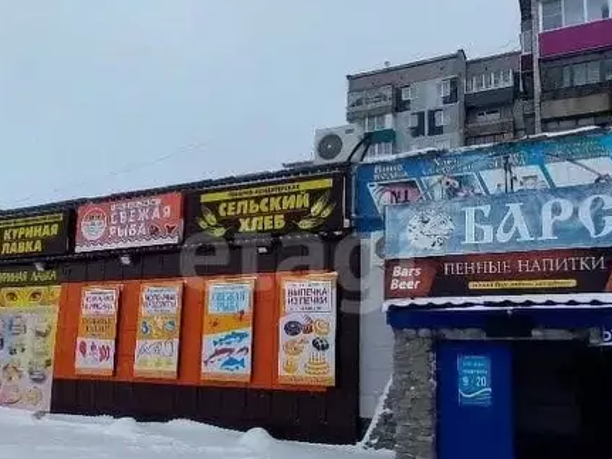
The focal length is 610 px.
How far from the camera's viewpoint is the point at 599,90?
25596mm

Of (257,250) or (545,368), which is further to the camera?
(257,250)

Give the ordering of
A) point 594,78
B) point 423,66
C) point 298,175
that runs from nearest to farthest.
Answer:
point 298,175, point 594,78, point 423,66

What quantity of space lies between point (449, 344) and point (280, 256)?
19.8 feet

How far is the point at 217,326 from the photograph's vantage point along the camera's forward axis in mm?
14118

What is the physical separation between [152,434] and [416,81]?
33.5m

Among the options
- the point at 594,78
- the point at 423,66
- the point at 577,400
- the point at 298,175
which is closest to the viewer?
the point at 577,400

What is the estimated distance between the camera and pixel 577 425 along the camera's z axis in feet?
24.5

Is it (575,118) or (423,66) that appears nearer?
(575,118)

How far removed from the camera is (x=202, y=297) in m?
14.5

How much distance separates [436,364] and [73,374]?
11.1m

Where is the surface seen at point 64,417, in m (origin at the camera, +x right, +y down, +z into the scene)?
(-6.23, 4.88, 15.40)

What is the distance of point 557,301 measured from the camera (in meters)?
7.53

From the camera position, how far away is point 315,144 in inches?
644

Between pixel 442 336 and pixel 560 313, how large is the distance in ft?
5.17

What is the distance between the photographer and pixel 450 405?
8.13 metres

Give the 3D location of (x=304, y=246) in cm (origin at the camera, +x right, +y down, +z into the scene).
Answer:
(-2, 42, 1354)

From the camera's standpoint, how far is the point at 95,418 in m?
15.0

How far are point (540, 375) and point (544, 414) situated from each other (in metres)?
0.48

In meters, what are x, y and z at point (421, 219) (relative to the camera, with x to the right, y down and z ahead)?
(1.76, -0.12, 9.30)

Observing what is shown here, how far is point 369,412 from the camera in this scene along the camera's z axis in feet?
39.2

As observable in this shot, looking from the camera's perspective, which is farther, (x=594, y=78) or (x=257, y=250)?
(x=594, y=78)

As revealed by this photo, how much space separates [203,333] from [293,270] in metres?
2.76
